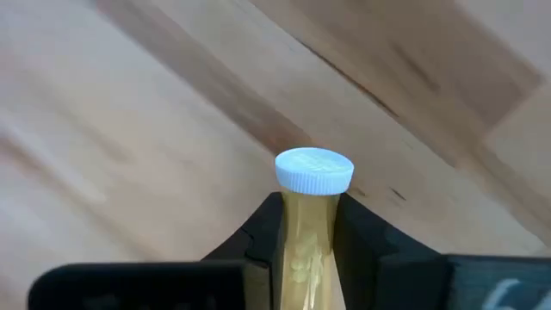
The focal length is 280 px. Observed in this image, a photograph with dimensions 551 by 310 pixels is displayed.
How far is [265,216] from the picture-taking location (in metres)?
0.082

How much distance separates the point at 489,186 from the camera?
0.110m

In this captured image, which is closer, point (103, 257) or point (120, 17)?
point (120, 17)

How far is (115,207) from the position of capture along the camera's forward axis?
0.145 m

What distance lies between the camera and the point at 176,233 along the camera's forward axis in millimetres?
141

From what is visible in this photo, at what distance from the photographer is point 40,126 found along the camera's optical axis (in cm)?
14.1

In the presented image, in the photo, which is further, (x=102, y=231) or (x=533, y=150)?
(x=102, y=231)

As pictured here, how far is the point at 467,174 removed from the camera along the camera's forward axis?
11.0 cm

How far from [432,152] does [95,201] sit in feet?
0.539

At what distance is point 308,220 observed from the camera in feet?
0.296

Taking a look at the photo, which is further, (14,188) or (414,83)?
(14,188)

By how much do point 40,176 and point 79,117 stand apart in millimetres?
46

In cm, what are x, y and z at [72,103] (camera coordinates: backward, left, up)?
(-13.5, 10.2, 2.5)

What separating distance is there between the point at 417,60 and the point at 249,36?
65 mm

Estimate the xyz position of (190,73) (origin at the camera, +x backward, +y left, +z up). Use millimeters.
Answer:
(-120, 39, 35)

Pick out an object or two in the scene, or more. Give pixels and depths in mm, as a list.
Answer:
- amber bottle (311, 232): 91 mm

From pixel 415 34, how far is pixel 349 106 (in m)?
0.034

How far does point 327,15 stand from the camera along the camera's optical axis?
4.13 inches
